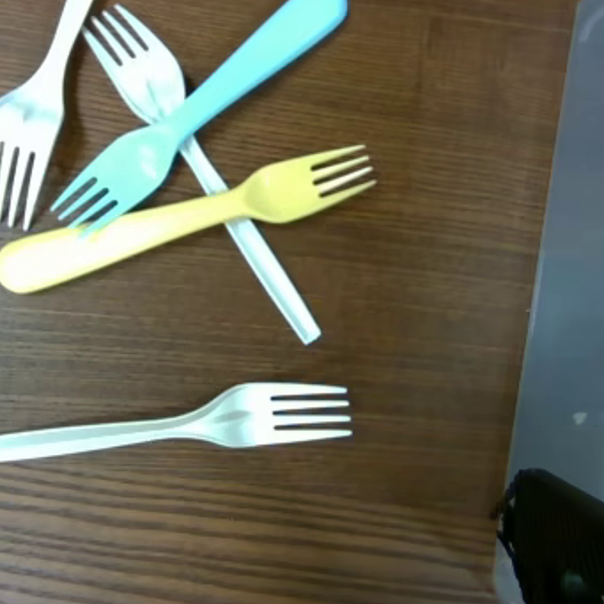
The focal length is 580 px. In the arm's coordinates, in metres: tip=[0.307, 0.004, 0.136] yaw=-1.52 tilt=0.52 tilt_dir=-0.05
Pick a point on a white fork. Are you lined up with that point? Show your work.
White fork: at (238, 422)
Spot straight below the gripper: (218, 395)
Offset right in the picture ≈ 0.008 m
Offset up in the picture ≈ -0.011 m
Picture right, in the arm's axes = (cos(yaw), sin(yaw)) = (cos(-1.52), sin(-1.52)) = (0.051, -0.999)
Picture up, in the arm's axes = (-sin(yaw), cos(yaw)) = (0.999, 0.051)
Move = offset right × picture right + offset up × picture up = 0.008 × (0.051, -0.999) + (-0.011) × (0.999, 0.051) = (-0.011, -0.009) m
Goal = tip + move = (0.307, 0.004) + (-0.011, -0.009) = (0.296, -0.005) m
Length of the move = √((-0.011)² + (-0.009)²) = 0.014 m
Lined up (within 0.02 m)? 0.014 < 0.02, so yes
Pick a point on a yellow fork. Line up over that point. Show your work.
Yellow fork: at (50, 257)
Spot straight below the gripper: (218, 395)
Offset right in the picture ≈ -0.069 m
Offset up in the picture ≈ 0.056 m
Picture right, in the arm's axes = (cos(yaw), sin(yaw)) = (cos(-1.52), sin(-1.52)) = (0.051, -0.999)
Picture up, in the arm's axes = (-sin(yaw), cos(yaw)) = (0.999, 0.051)
Move = offset right × picture right + offset up × picture up = -0.069 × (0.051, -0.999) + 0.056 × (0.999, 0.051) = (0.052, 0.072) m
Goal = tip + move = (0.307, 0.004) + (0.052, 0.072) = (0.359, 0.076) m
Length of the move = √(0.052² + 0.072²) = 0.089 m
Already lined up (within 0.02 m)? 0.089 ≥ 0.02, so no
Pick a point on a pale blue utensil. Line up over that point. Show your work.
Pale blue utensil: at (117, 183)
Spot straight below the gripper: (218, 395)
Offset right in the picture ≈ -0.043 m
Offset up in the picture ≈ 0.085 m
Picture right, in the arm's axes = (cos(yaw), sin(yaw)) = (cos(-1.52), sin(-1.52)) = (0.051, -0.999)
Picture up, in the arm's axes = (-sin(yaw), cos(yaw)) = (0.999, 0.051)
Move = offset right × picture right + offset up × picture up = -0.043 × (0.051, -0.999) + 0.085 × (0.999, 0.051) = (0.083, 0.047) m
Goal = tip + move = (0.307, 0.004) + (0.083, 0.047) = (0.390, 0.051) m
Length of the move = √(0.083² + 0.047²) = 0.095 m
Already lined up (within 0.02 m)? 0.095 ≥ 0.02, so no
